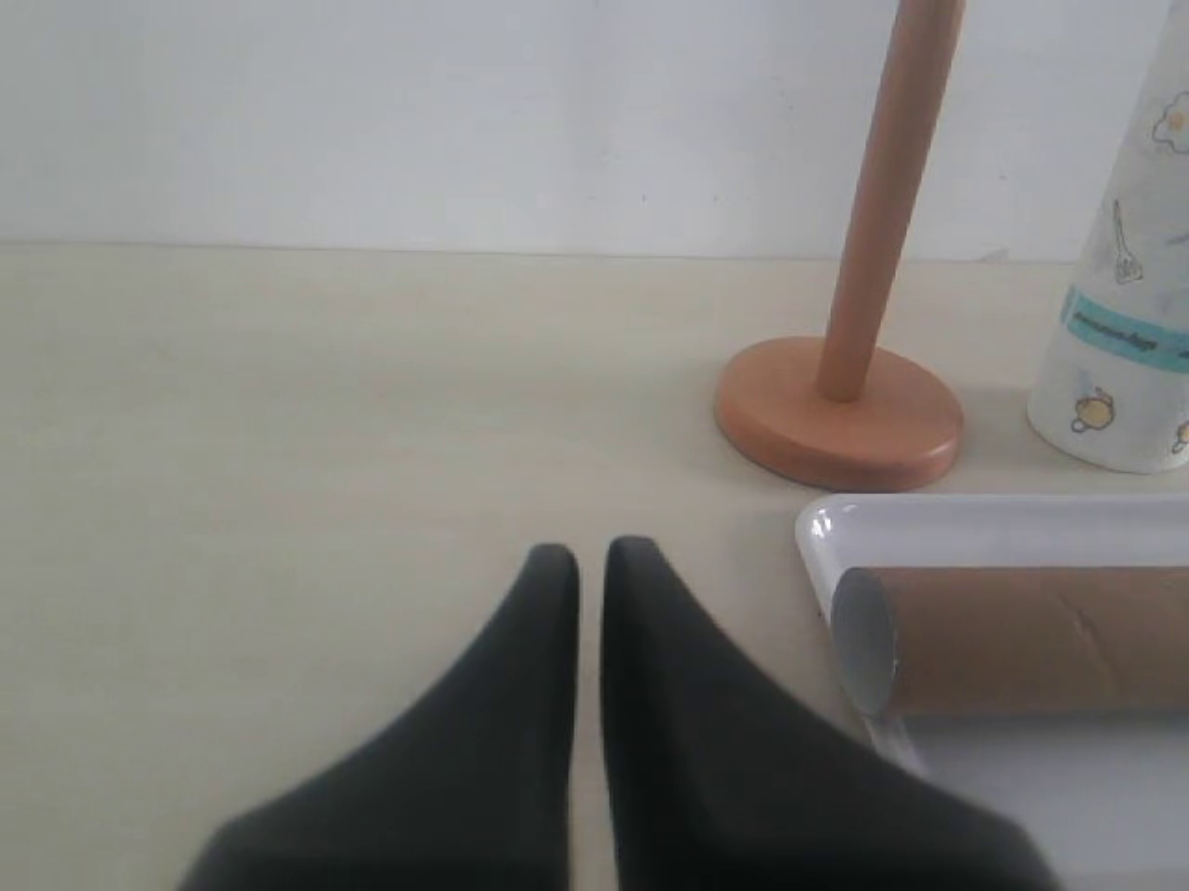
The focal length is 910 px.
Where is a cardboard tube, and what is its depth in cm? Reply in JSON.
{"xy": [1067, 639], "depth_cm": 30.4}
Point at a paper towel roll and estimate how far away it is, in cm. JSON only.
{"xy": [1108, 403], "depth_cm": 46.4}
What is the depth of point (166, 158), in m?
0.63
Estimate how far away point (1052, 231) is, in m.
0.69
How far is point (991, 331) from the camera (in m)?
0.61
